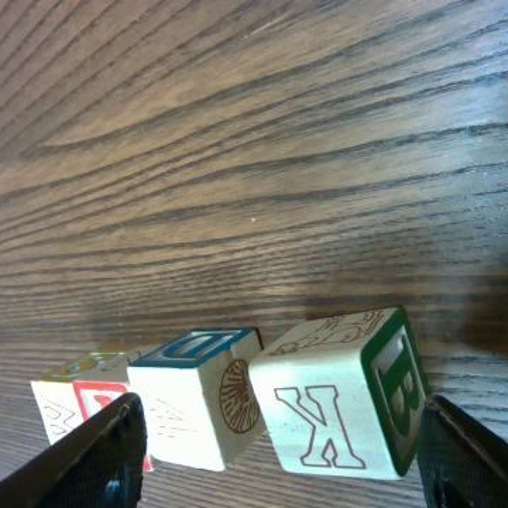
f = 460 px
<question>Moving a pointer rightward across the image, is the blue-faced cube @ column 191, row 376 reached after the red-line drawing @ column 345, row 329?</question>
<answer>No</answer>
<question>Horizontally in the camera view, the space between the blue-faced cube @ column 191, row 376 and the animal block @ column 337, row 374 lies on which side of the animal block @ column 337, row 374, left or right?</question>
<answer>Left</answer>
<question>Counting pixel columns from the left edge, does the red-line drawing come after the middle column?</question>
<answer>Yes</answer>
